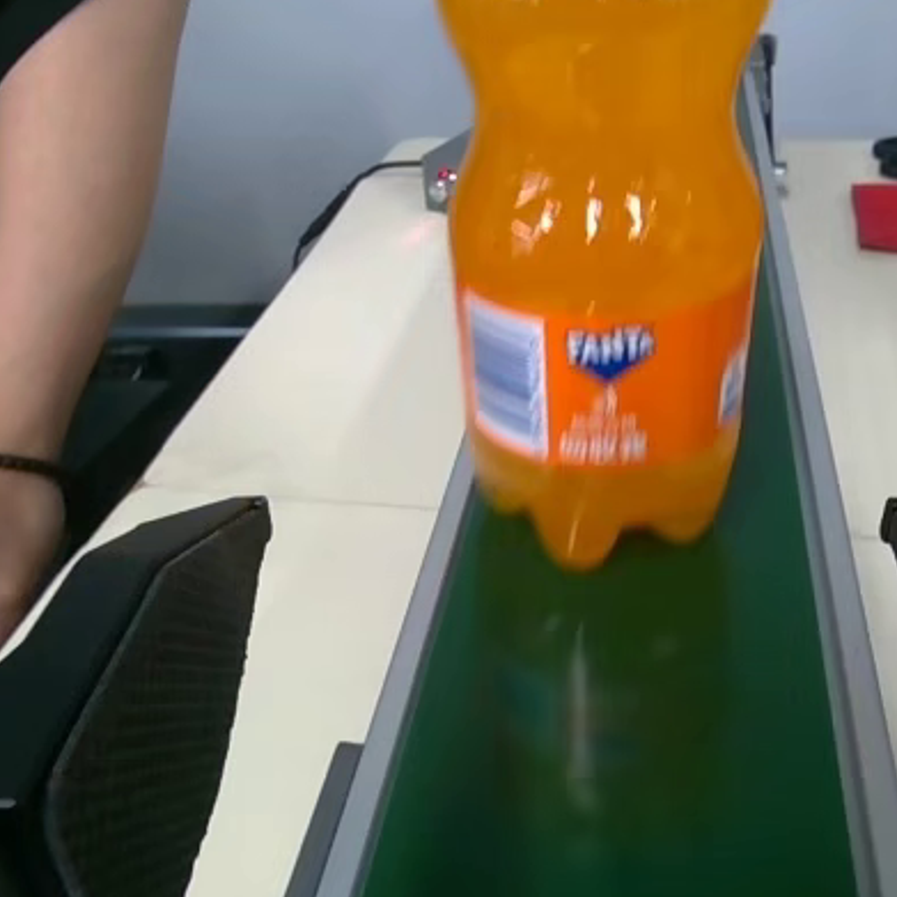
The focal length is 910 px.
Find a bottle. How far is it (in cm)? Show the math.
Pixel: (606, 242)
Edges: (453, 232), (760, 232)
Size in pixels = 760 - 453 = 307 px
Real size ~ 5.8 cm
Distance = focal length * real size / size in pixels = 910 * 5.8 / 307 = 17.2 cm
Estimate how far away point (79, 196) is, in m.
0.420
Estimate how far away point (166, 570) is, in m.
0.075
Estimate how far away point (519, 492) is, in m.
0.196
